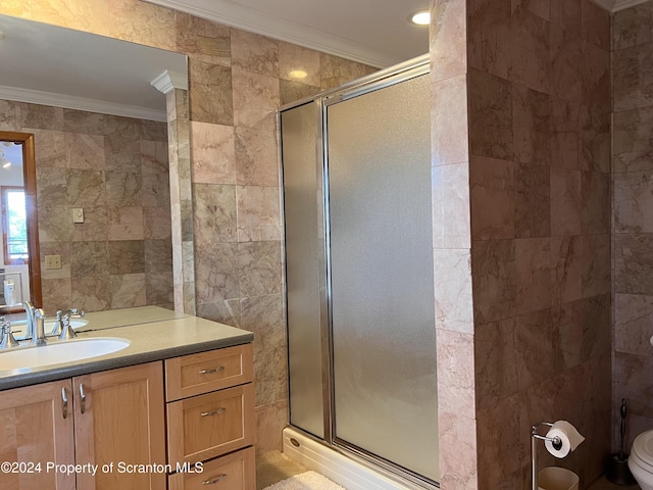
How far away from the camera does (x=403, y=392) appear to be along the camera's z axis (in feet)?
6.68

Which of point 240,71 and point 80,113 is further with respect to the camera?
point 240,71

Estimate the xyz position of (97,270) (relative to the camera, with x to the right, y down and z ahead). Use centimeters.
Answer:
(-99, 11, 205)

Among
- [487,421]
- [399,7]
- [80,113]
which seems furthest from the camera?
[399,7]

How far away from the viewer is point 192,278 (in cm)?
232

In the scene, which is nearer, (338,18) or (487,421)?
(487,421)

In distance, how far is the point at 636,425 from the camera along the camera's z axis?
2326mm

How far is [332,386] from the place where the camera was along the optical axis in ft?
7.94

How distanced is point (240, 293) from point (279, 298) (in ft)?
0.83

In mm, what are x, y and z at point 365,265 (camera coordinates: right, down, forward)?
(181, 96, 2193)

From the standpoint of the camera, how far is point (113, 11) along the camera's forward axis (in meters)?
2.05

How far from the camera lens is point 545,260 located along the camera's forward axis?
75.2 inches

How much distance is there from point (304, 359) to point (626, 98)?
2076mm

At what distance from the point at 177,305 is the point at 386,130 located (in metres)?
1.28

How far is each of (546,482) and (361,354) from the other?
91 centimetres

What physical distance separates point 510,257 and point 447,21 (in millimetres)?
854

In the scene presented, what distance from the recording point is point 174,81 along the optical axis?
2244mm

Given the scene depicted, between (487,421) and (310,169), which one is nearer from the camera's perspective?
(487,421)

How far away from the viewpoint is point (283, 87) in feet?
8.73

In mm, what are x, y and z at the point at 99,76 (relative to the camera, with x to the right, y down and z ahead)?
(-981, -730, 2055)

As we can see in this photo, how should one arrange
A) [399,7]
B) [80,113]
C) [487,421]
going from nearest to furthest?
[487,421], [80,113], [399,7]

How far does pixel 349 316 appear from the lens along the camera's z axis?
2.30m

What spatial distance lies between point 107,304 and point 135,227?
363mm
